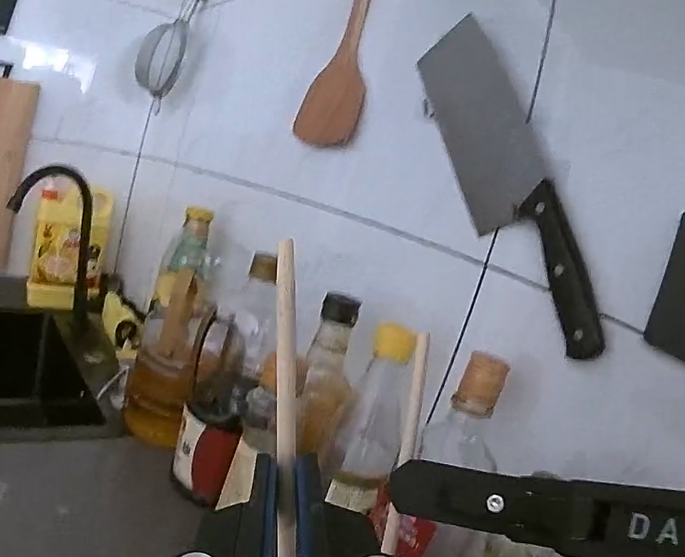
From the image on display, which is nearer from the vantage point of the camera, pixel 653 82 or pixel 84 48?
pixel 653 82

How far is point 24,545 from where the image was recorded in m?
0.317

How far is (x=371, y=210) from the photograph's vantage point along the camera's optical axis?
18.79 inches

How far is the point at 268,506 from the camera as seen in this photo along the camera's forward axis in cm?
9.3

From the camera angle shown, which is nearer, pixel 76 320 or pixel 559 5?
pixel 559 5

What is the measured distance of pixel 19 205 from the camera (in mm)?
639

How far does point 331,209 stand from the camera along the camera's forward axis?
520mm

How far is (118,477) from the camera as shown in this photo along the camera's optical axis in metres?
0.462

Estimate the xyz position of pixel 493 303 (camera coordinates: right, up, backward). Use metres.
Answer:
(0.116, -0.017, -0.377)

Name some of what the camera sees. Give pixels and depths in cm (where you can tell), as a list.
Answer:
- cleaver (499,165): 36.9 cm
- wooden chopstick (285,369)

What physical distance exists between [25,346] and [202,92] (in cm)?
56.0

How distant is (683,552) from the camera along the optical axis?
0.072 metres

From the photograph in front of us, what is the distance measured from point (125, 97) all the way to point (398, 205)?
0.705m

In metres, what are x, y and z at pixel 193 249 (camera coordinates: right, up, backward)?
(-0.174, 0.037, -0.574)

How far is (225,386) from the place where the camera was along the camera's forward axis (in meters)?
0.460

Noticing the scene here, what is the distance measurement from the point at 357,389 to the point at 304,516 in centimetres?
30.1

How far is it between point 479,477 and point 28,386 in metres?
0.937

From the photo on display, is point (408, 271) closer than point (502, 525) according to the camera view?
No
